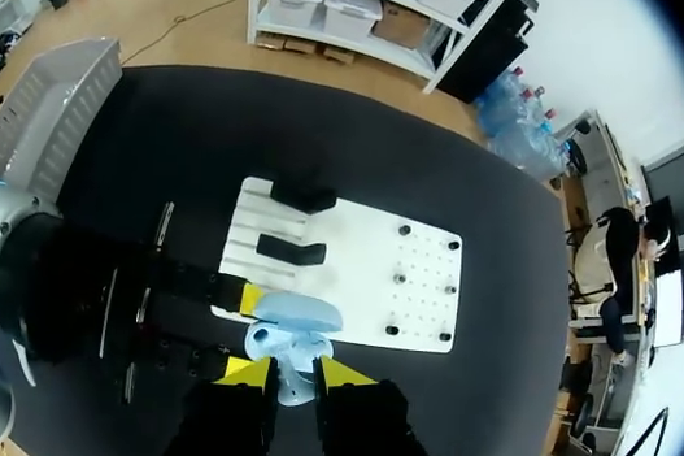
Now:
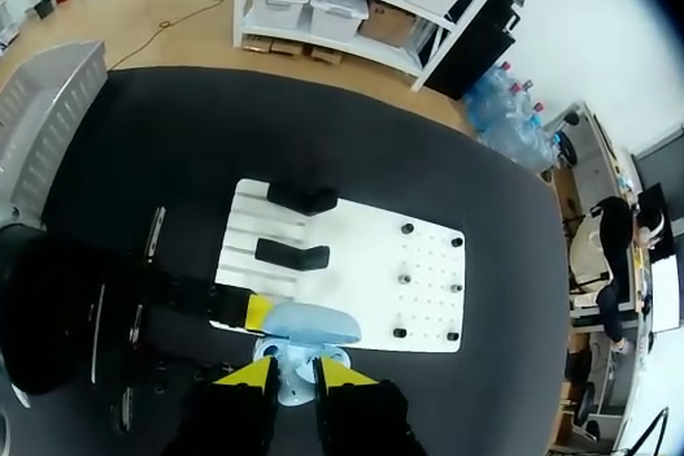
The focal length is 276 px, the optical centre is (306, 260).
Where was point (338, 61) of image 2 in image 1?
[350, 61]
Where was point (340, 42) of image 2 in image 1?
[354, 42]
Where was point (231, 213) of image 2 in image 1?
[236, 209]
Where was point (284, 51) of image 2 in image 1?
[298, 49]
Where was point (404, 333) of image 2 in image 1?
[396, 330]
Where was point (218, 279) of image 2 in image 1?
[221, 270]
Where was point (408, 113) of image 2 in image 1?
[412, 117]
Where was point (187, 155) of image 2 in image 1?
[196, 152]
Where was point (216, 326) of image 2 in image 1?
[216, 314]
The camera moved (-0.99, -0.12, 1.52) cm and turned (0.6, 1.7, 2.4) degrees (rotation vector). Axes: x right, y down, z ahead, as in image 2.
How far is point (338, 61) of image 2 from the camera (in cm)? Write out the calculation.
Match in image 1: (350, 61)
Lens distortion: too large to triangulate
Depth by eye ~ 127.9 cm
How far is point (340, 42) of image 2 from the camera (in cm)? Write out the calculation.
Match in image 1: (354, 42)
Lens distortion: too large to triangulate
Depth by eye ~ 116.9 cm
